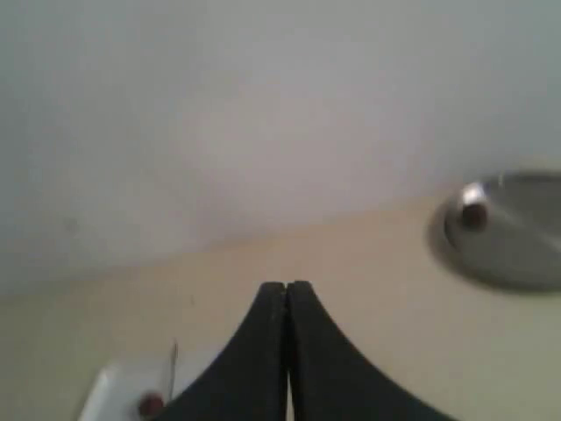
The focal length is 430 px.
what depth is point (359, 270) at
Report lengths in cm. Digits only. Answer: 54.5
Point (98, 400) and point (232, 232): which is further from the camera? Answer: point (232, 232)
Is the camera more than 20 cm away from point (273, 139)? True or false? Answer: True
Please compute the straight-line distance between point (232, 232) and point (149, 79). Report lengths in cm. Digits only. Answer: 27.5
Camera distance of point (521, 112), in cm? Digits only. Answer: 54.1
